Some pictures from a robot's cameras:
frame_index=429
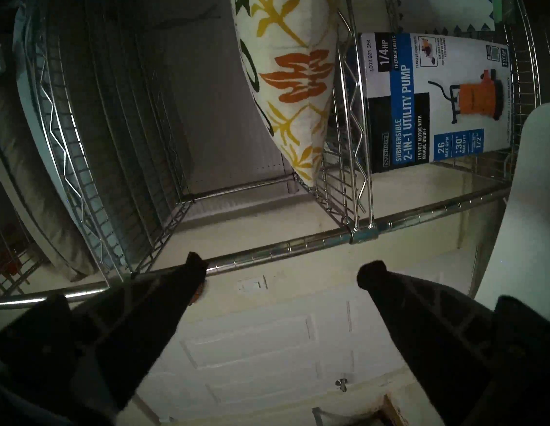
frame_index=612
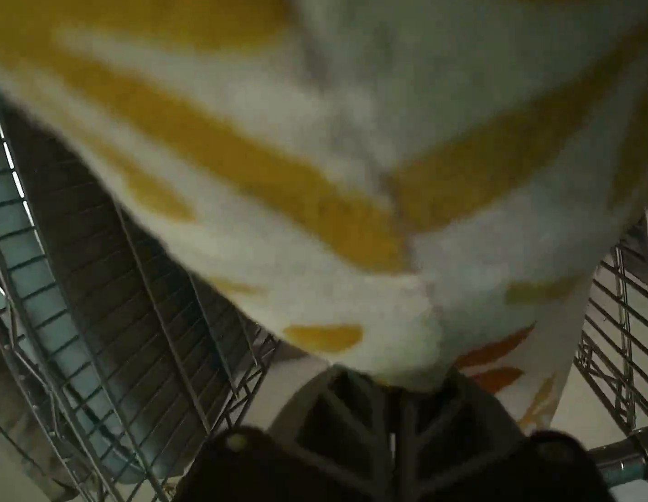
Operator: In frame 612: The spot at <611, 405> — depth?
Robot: roughly 30.0 cm
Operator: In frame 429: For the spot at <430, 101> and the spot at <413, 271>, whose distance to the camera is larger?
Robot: the spot at <413, 271>
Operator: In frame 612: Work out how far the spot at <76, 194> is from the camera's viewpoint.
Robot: roughly 34.6 cm
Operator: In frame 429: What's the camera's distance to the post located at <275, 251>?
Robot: roughly 33.2 cm
